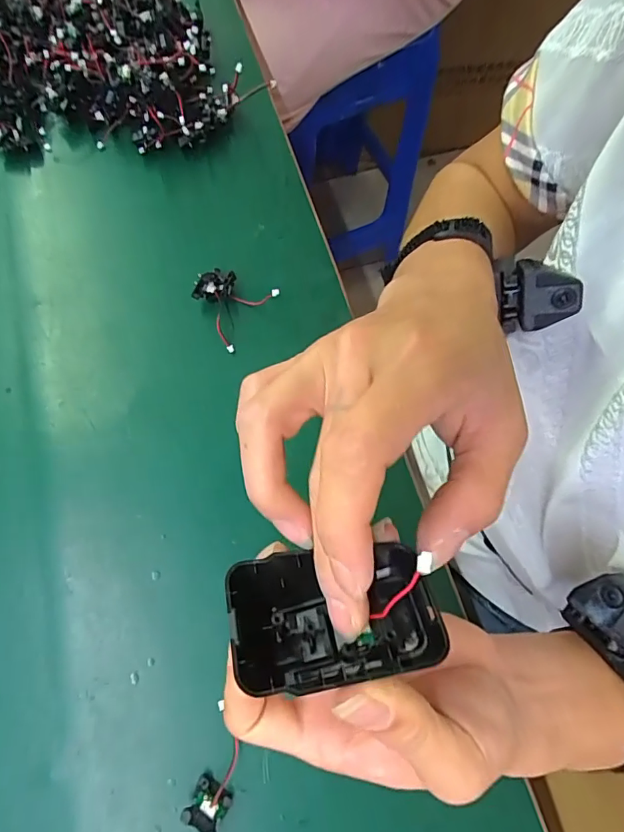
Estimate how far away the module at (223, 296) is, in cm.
35.4
